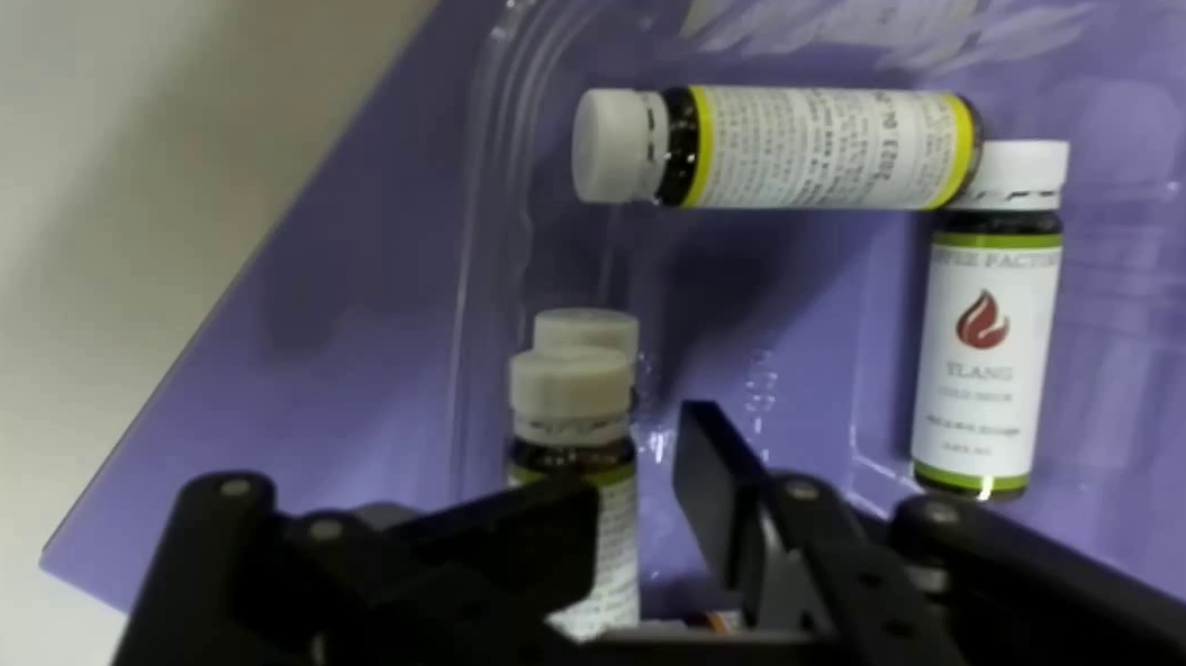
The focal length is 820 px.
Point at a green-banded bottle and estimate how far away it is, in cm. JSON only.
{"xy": [983, 362], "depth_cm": 18.4}
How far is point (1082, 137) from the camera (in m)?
0.191
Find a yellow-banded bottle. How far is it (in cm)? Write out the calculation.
Pixel: (822, 149)
Edges: (572, 145), (979, 149)
Size in pixels = √((979 - 572)² + (149 - 145)²) = 407 px
Actual size ≈ 8.6 cm
Distance = focal length × actual size / size in pixels = 820 × 8.6 / 407 = 17.3 cm
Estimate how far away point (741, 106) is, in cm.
16.1
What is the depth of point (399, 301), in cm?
18.2
